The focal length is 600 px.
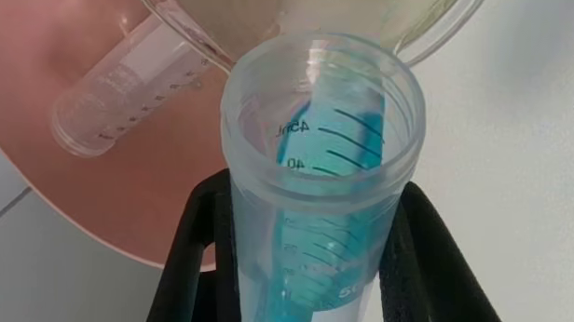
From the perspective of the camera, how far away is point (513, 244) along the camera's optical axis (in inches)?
10.22

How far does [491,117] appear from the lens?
0.758ft

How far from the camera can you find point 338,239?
105 millimetres

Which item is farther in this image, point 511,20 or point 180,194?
point 180,194

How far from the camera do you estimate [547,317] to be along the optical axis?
0.275 metres

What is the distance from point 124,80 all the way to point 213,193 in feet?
0.418

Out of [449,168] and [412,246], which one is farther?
[449,168]

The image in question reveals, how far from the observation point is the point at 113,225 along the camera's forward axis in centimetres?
26.2

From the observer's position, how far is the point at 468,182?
0.254m

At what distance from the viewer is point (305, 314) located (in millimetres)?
120

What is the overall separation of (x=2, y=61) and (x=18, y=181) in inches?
6.74

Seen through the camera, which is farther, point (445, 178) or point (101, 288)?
point (101, 288)

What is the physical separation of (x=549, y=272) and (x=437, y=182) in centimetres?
6.1

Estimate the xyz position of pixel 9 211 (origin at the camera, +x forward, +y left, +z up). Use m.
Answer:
(0.403, 0.192, -0.035)

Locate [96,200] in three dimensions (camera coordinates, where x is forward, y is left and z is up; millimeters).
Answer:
(267, 86, -18)

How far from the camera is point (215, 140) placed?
0.896ft

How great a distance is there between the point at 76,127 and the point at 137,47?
0.163 ft

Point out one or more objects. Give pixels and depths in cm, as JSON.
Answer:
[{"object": "pink bowl", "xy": [38, 115], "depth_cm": 26.7}, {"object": "blue tube", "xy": [318, 209], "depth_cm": 9.9}, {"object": "empty tube", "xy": [128, 87], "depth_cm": 23.4}]
